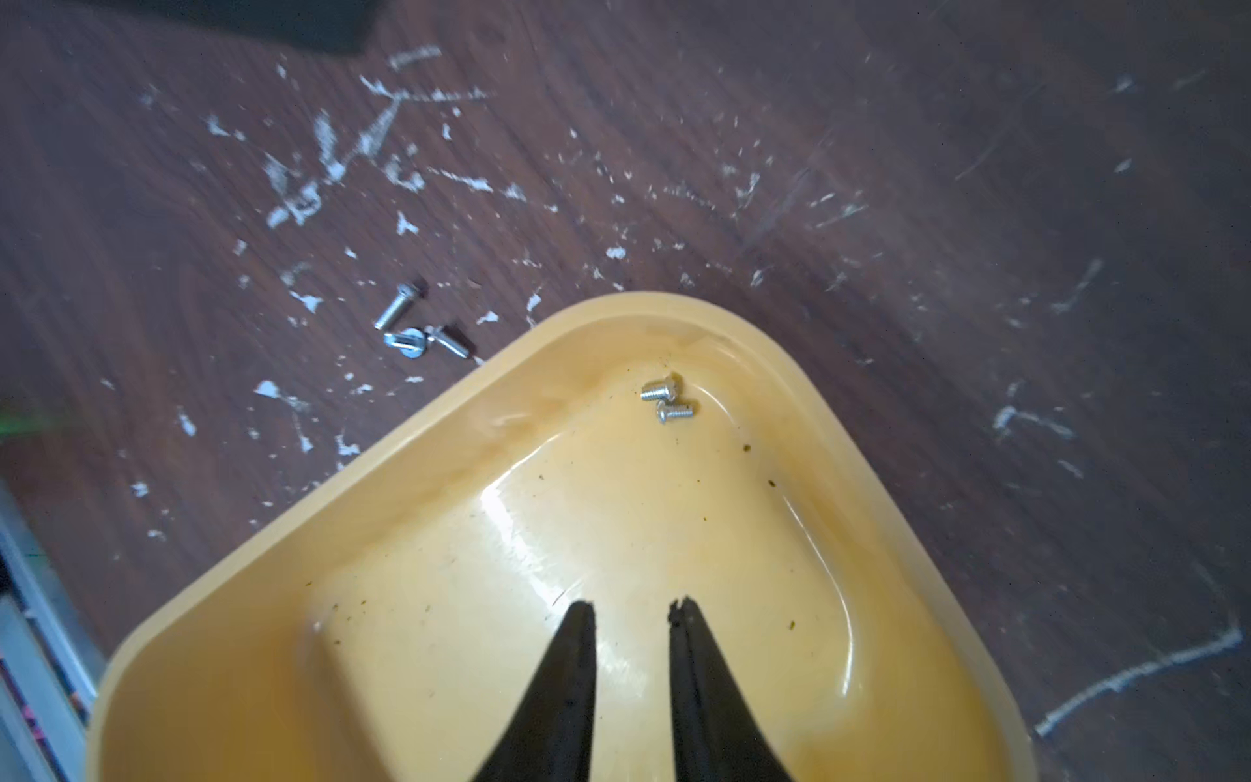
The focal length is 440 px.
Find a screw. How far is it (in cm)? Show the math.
Pixel: (406, 291)
Endpoints: (381, 331), (410, 285)
Apparent span = sqrt((410 - 381)**2 + (331 - 285)**2) = 54 px
Real span ~ 2.3 cm
Depth = focal length * real span / apparent span = 440 * 2.3 / 54 = 18.7 cm
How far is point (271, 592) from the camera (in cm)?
15.9
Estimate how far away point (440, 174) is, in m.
0.190
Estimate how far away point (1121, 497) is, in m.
0.146
